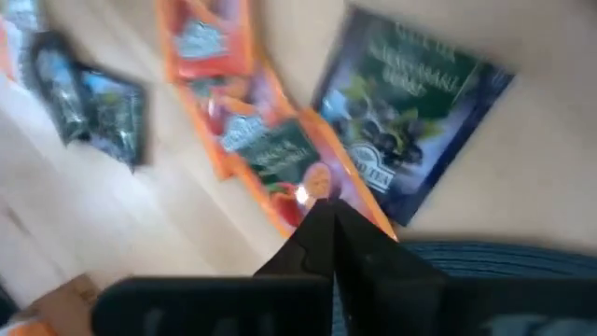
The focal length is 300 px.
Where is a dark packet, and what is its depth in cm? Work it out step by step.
Pixel: (54, 79)
Edges: (42, 33), (72, 140)
Size in the image = √((72 - 42)² + (140 - 33)²) = 111 px
Actual size ≈ 8.1 cm
Depth = focal length × actual size / size in the image = 300 × 8.1 / 111 = 21.9 cm
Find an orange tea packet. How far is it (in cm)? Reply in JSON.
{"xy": [203, 26], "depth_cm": 15.0}
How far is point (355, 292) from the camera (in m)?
0.068
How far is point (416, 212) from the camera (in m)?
0.135
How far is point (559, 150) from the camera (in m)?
0.104
